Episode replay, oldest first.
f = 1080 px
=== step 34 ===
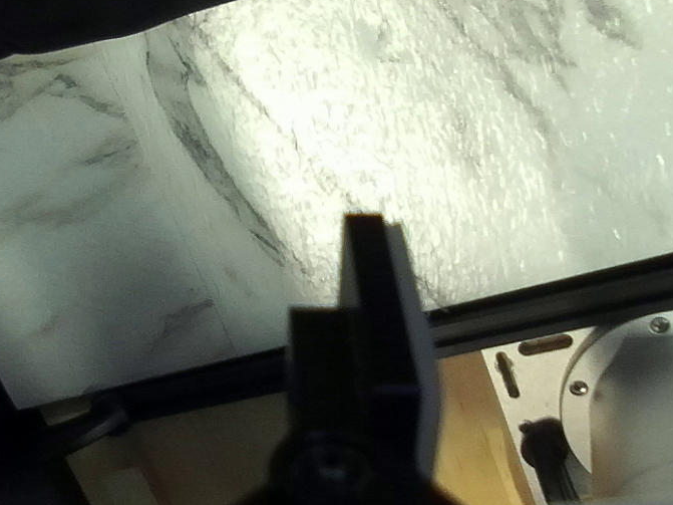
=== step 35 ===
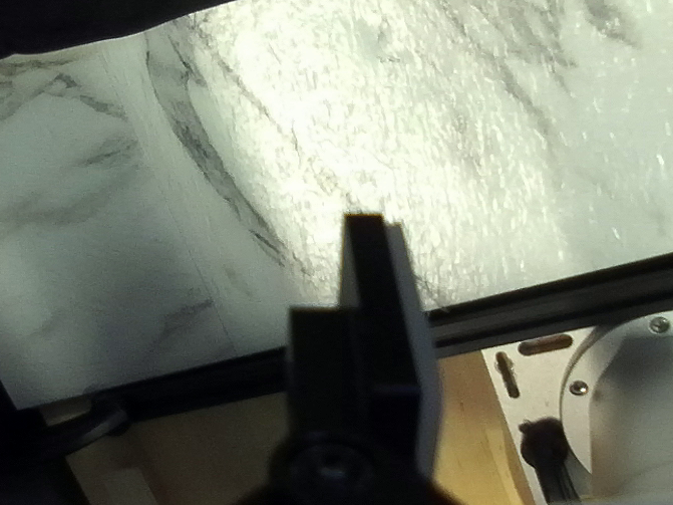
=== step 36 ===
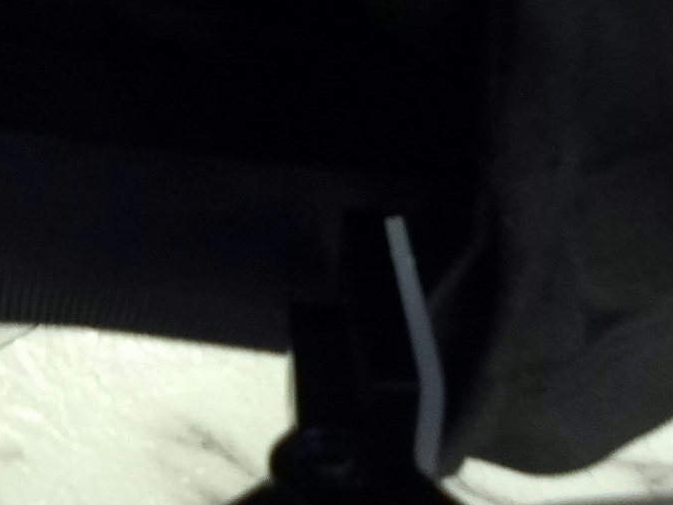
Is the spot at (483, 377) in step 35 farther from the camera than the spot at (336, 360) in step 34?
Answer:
yes
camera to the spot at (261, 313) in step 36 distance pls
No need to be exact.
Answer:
about 151 millimetres
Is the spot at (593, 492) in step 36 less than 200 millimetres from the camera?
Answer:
no
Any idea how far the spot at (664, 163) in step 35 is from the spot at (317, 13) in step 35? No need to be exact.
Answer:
about 183 millimetres
